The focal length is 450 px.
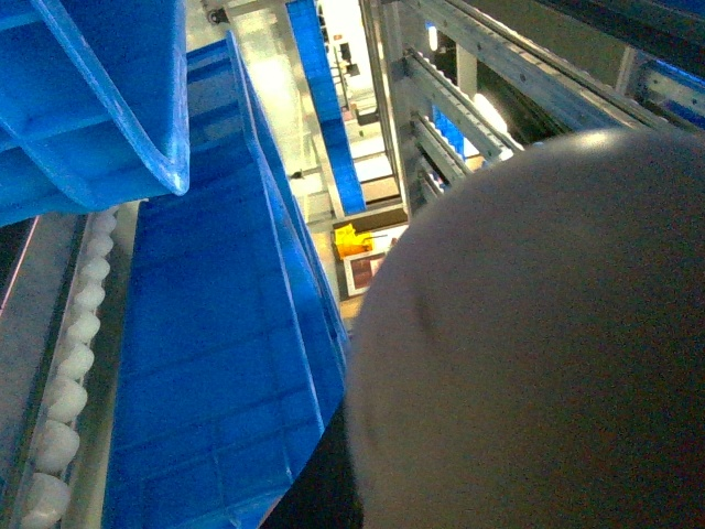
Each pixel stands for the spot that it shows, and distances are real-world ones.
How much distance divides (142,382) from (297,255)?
1.354 feet

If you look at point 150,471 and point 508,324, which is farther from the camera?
point 150,471

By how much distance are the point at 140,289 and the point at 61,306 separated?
94 mm

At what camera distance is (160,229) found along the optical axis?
509 millimetres

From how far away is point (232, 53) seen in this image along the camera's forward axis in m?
0.801

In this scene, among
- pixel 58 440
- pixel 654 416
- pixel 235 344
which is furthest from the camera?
pixel 235 344

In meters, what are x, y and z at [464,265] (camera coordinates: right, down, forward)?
(0.015, -0.001, 0.066)

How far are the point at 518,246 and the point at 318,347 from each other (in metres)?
0.685

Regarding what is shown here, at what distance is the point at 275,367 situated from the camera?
35.8cm

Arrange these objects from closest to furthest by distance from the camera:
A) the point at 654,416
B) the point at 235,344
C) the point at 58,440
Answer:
the point at 654,416 < the point at 58,440 < the point at 235,344

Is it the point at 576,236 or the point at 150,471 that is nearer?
the point at 576,236

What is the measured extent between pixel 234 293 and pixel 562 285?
0.407m

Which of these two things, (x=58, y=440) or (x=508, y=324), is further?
(x=58, y=440)

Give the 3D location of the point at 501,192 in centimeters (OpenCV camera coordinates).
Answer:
(2.1, -1.3, 6.8)

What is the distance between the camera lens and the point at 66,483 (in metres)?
0.318

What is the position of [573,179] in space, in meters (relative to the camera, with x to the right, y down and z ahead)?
(0.030, -0.014, 0.064)

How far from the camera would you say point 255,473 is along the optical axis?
0.324 meters

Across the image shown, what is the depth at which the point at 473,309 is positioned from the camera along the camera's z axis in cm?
6.3

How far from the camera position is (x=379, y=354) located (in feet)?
0.234

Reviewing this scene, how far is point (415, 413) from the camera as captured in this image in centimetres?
6.5

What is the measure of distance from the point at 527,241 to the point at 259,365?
1.093 feet

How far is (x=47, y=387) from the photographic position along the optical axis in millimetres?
317

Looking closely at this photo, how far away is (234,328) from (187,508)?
15.2cm
